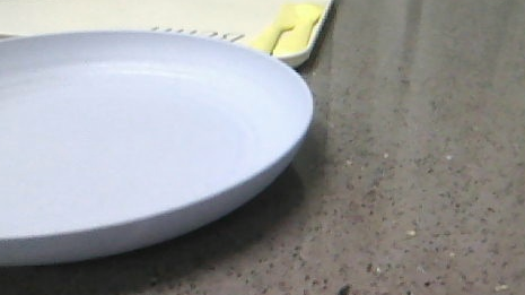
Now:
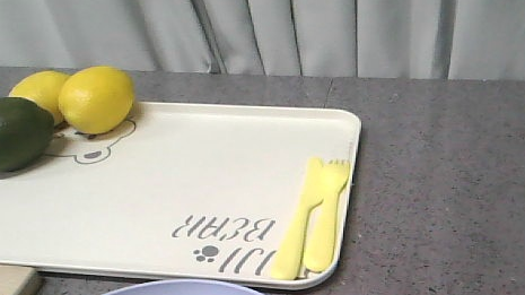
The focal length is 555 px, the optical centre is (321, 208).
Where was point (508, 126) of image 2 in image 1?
[483, 6]
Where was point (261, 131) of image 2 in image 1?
out of view
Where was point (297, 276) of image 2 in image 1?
hidden
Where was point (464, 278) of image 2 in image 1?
[437, 78]
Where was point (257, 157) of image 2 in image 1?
[231, 4]
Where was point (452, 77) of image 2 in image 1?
out of view
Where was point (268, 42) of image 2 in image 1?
out of view
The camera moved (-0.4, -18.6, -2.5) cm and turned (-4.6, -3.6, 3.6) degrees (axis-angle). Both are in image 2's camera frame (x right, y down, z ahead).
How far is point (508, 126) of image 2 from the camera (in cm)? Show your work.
Match in image 1: (483, 6)
Lens distortion: small
Without the rotation = (483, 6) rotated by (4.6, 3.6, -3.6) degrees = (513, -62)
Disparity in y = -62 - 126 = -188 px
Pixels from centre = -62 - 208 = -270 px
Depth = (focal length * move down - pixels from centre * move ahead) / disparity = (555 * (-18.6) - (-270) * (-2.5)) / (-188) = (-10323 - 675) / (-188) = -10998 / (-188) = 58.5 cm
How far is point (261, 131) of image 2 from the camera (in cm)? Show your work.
Match in image 1: out of view, so can't triangulate
Depth by eye ≈ 59.5 cm
